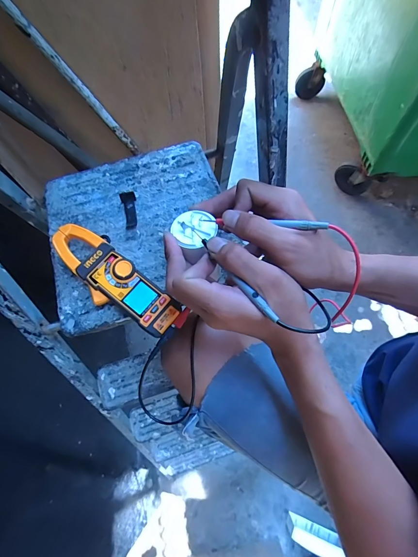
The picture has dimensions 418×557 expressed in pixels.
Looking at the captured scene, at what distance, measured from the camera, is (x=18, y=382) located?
0.820m

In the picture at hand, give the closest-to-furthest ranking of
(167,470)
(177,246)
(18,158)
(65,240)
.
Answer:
(177,246)
(65,240)
(18,158)
(167,470)

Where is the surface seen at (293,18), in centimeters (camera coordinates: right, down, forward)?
(60.5, -186.2, 215.5)

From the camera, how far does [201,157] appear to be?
0.471 metres

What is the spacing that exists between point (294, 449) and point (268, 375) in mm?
91

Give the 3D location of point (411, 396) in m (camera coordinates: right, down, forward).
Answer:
(0.247, 0.144, 0.367)

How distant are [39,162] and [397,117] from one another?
1290mm

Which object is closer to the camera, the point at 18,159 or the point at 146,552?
the point at 18,159

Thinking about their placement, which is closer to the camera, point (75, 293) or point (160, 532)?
point (75, 293)

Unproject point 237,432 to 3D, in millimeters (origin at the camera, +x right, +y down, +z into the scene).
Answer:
(37, 196, 384)

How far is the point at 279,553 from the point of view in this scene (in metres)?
1.062

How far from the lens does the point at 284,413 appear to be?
377 millimetres

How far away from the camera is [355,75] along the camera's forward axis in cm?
138.5

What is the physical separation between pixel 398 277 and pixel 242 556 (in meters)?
1.201

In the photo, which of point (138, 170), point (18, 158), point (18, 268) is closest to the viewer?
point (138, 170)

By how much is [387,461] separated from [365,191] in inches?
64.17

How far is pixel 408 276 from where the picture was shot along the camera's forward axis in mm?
316

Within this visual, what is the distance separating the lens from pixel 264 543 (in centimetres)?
109.0

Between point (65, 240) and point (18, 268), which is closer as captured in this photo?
point (65, 240)

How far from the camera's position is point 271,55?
23.1 cm

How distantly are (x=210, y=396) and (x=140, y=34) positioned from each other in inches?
28.02

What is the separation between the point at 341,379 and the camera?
1349 millimetres

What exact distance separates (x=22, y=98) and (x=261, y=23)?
62.5 centimetres
